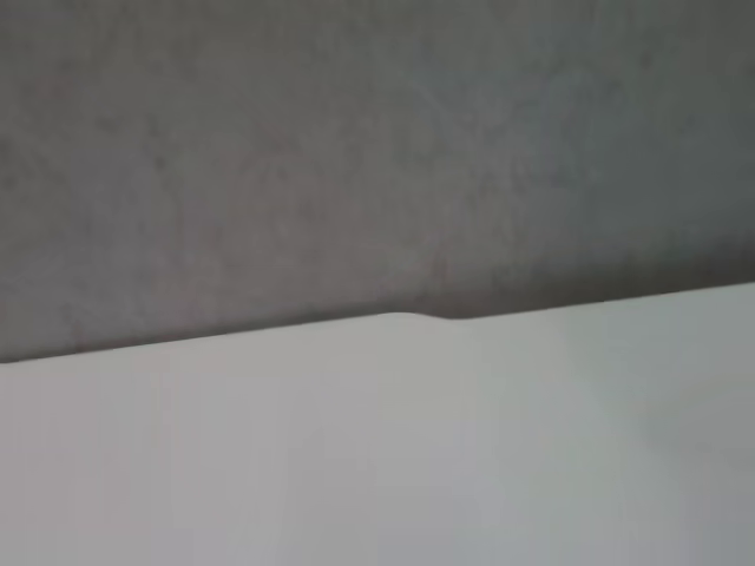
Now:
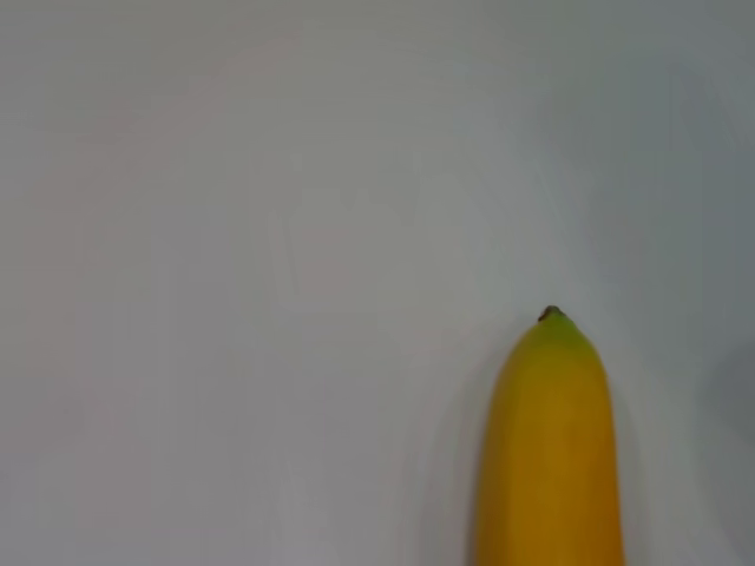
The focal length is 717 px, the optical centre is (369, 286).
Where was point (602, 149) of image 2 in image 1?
[699, 490]
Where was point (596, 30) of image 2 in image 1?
[677, 384]
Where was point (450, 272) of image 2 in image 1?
out of view
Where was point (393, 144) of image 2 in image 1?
[531, 489]
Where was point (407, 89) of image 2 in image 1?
[534, 440]
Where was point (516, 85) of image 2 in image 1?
[620, 435]
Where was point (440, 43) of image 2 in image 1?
[554, 399]
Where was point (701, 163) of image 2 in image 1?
out of view
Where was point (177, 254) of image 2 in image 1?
out of view
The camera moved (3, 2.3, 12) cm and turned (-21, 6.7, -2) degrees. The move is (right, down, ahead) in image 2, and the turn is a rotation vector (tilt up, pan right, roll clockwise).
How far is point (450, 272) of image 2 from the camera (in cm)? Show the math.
In image 1: out of view, so can't triangulate
Depth ~ 26.9 cm
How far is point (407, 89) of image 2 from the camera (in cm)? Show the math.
In image 1: (534, 440)
Lens distortion: small
With the camera's turn undone = (534, 440) rotated by (21, -6.7, 2) degrees = (445, 177)
Shift in y = 177 - 89 = 88 px
Pixels from centre = 177 - 286 = -109 px
Depth = (focal length * move down - pixels from centre * move ahead) / shift = (717 * 2.3 - (-109) * 12) / 88 = (1649.1 - (-1308)) / 88 = 2957.1 / 88 = 33.6 cm
